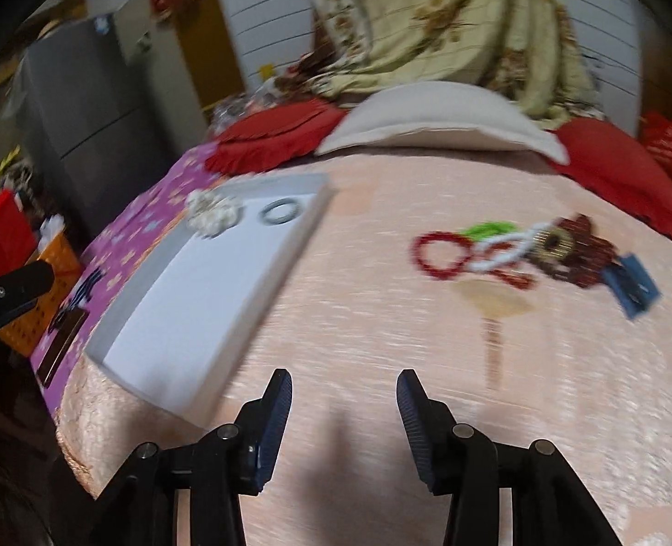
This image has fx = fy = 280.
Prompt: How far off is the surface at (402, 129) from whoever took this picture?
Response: 0.417 m.

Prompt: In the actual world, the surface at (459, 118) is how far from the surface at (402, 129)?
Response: 0.096 m.

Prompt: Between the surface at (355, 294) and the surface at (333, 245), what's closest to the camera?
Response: The surface at (355, 294).

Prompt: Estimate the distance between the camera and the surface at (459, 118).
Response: 0.373 m.

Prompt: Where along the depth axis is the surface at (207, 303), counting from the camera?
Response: 0.273 m.

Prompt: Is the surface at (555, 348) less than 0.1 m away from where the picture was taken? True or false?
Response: False.

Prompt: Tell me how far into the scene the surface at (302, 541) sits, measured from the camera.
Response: 0.111 m.

